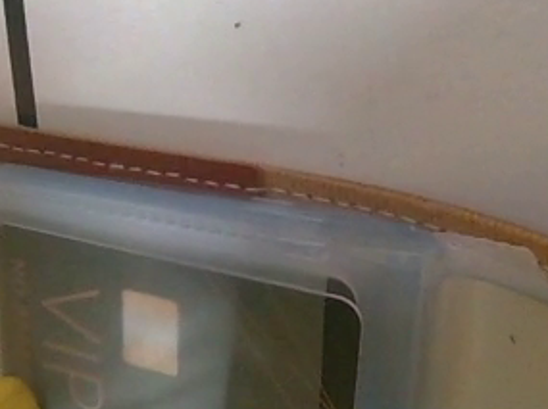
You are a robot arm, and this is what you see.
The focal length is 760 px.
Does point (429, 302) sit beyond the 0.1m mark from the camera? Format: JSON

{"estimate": false}

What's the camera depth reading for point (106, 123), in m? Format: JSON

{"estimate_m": 0.109}

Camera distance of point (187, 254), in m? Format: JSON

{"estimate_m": 0.091}

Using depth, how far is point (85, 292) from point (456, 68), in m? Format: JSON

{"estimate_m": 0.055}

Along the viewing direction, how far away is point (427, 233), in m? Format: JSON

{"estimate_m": 0.088}

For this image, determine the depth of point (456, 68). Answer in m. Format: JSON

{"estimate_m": 0.087}

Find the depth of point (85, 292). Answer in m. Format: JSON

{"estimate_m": 0.100}

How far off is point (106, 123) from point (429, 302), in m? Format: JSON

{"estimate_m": 0.054}

